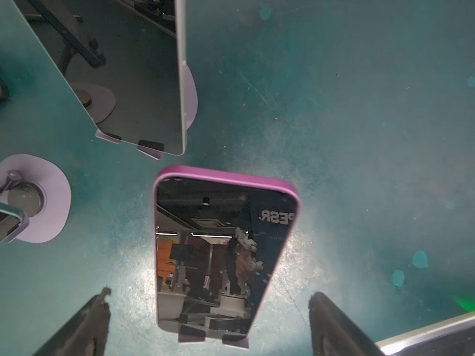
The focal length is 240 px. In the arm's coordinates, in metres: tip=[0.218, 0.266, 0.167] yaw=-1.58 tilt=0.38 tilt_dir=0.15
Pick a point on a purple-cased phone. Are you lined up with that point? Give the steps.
Purple-cased phone: pixel (179, 171)
Spot straight below the gripper: (212, 258)
Gap right in the picture ~ -0.013 m
Gap up in the picture ~ 0.048 m
Picture right, in the arm's axes = (cos(yaw), sin(yaw)) = (cos(-1.58), sin(-1.58)) = (-0.009, -1.000)
Picture up, in the arm's axes = (-sin(yaw), cos(yaw)) = (1.000, -0.009)
Move = gap right * picture right + gap up * picture up = -0.013 * (-0.009, -1.000) + 0.048 * (1.000, -0.009) = (0.048, 0.013) m
Target = tip + move = (0.218, 0.266) + (0.048, 0.013) = (0.266, 0.279) m
Length of the move = sqrt(0.048**2 + 0.013**2) = 0.050 m
Lined up (within 0.02 m)? 0.050 >= 0.02, so no
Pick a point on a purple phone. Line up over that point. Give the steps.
Purple phone: pixel (225, 217)
Spot straight below the gripper: (212, 258)
Gap right in the picture ~ 0.008 m
Gap up in the picture ~ 0.026 m
Picture right, in the arm's axes = (cos(yaw), sin(yaw)) = (cos(-1.58), sin(-1.58)) = (-0.009, -1.000)
Picture up, in the arm's axes = (-sin(yaw), cos(yaw)) = (1.000, -0.009)
Move = gap right * picture right + gap up * picture up = 0.008 * (-0.009, -1.000) + 0.026 * (1.000, -0.009) = (0.026, -0.008) m
Target = tip + move = (0.218, 0.266) + (0.026, -0.008) = (0.244, 0.258) m
Length of the move = sqrt(0.026**2 + (-0.008)**2) = 0.027 m
Already lined up (within 0.02 m)? 0.027 >= 0.02, so no
